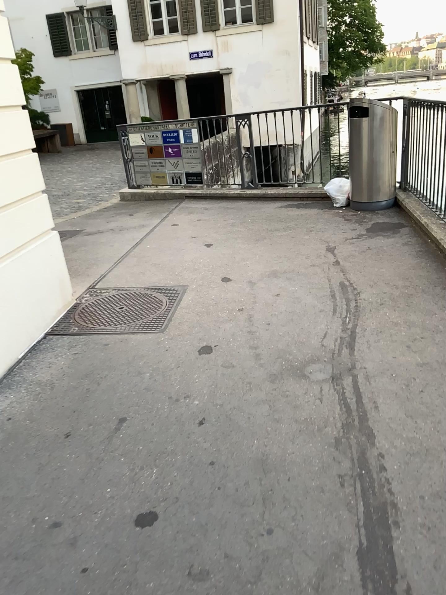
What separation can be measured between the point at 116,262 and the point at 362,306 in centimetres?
239

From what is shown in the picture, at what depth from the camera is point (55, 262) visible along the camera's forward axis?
351 cm

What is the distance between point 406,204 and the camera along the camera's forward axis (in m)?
4.92

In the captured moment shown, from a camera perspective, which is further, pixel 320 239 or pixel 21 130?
pixel 320 239

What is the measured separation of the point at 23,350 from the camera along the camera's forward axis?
3.05m

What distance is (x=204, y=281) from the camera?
3941 millimetres

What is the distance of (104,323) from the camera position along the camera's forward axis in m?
3.38

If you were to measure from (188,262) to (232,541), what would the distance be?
9.87 feet

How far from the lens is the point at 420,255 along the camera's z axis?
4.00m

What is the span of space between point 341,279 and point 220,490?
86.6 inches

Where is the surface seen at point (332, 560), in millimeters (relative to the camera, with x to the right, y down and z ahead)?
(337, 823, 1540)

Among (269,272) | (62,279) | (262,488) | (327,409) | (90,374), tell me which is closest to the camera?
(262,488)

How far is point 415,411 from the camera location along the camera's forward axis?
7.11ft

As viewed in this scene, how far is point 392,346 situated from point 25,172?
2488 millimetres

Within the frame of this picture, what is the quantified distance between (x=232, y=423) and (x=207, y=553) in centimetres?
68

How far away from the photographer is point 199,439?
2.14m

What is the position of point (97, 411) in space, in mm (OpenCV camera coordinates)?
(-613, 561, 2402)

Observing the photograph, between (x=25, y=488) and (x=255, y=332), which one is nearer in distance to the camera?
(x=25, y=488)

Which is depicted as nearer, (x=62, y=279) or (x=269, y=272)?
(x=62, y=279)

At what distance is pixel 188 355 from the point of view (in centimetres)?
285

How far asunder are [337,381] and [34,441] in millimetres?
1443

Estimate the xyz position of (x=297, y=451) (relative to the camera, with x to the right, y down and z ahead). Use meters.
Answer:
(0.30, 0.63, 2.02)

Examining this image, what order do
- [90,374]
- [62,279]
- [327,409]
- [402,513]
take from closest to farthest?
[402,513]
[327,409]
[90,374]
[62,279]
